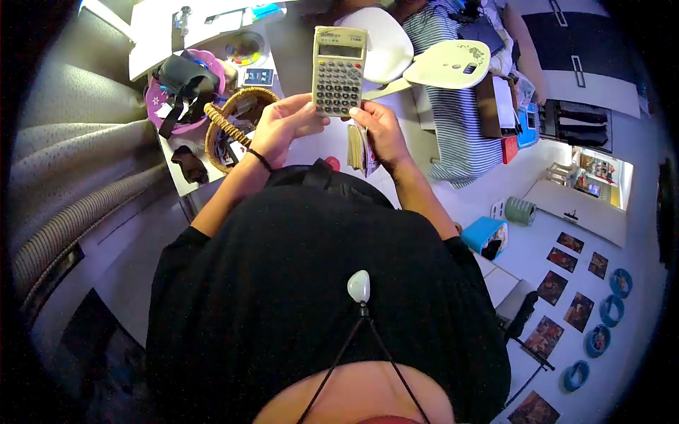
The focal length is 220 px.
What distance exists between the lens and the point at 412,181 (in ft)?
0.99

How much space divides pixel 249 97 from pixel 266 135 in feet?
1.25

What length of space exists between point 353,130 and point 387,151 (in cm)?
5.4

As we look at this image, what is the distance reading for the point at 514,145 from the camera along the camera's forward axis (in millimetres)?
1266

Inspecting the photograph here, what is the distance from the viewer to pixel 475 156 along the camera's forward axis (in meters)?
1.18

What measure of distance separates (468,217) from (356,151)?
2164 mm

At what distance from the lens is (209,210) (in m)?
0.27

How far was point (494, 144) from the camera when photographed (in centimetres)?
121.0

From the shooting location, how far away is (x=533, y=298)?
1.06m

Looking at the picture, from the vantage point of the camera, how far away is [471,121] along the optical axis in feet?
3.53

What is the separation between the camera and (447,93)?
106.3 centimetres

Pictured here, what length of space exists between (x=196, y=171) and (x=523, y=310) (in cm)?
199.3

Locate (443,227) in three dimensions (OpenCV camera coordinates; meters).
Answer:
(0.162, 0.022, 0.319)

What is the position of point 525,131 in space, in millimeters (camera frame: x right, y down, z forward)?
(1596, -705, 1268)

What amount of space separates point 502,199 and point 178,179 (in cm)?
282.6

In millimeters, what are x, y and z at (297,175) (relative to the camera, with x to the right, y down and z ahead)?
(-61, -54, 301)

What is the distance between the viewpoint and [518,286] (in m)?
1.09

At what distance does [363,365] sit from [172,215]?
1200 mm
